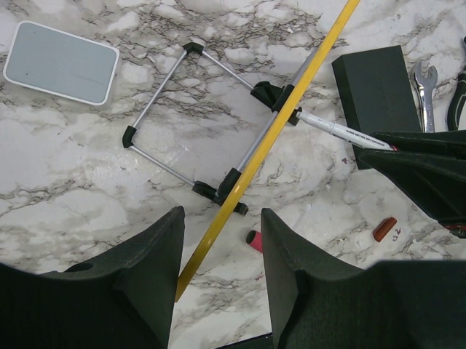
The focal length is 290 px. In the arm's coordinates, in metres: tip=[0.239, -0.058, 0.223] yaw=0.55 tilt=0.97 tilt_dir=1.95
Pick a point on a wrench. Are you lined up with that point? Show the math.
Wrench: at (427, 101)
Spot straight below the gripper: (222, 214)
Gap right in the picture ≈ 0.355 m
Gap up in the picture ≈ 0.155 m
Picture right, in the arm's axes = (cos(yaw), sin(yaw)) = (cos(0.55), sin(0.55)) = (0.853, 0.523)
Picture up, in the arm's axes = (-sin(yaw), cos(yaw)) = (-0.523, 0.853)
Move = gap right × picture right + gap up × picture up = 0.355 × (0.853, 0.523) + 0.155 × (-0.523, 0.853) = (0.222, 0.318) m
Target = tip + move = (0.239, -0.058) + (0.222, 0.318) = (0.461, 0.260) m
Distance to move = √(0.222² + 0.318²) = 0.388 m
Lined up (within 0.02 m)? 0.388 ≥ 0.02, so no
